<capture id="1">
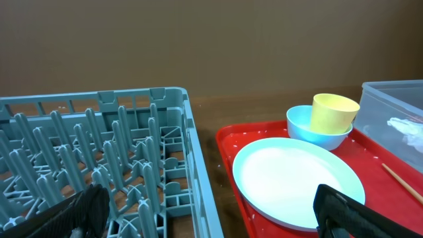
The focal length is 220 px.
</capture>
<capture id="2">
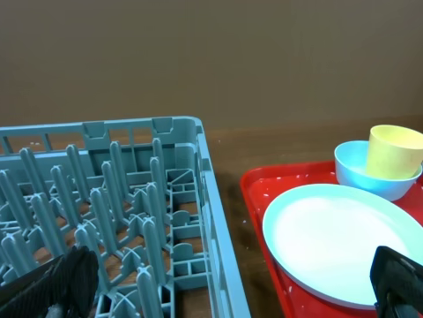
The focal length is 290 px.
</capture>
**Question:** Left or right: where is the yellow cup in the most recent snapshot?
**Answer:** right

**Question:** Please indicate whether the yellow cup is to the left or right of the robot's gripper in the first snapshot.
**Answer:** right

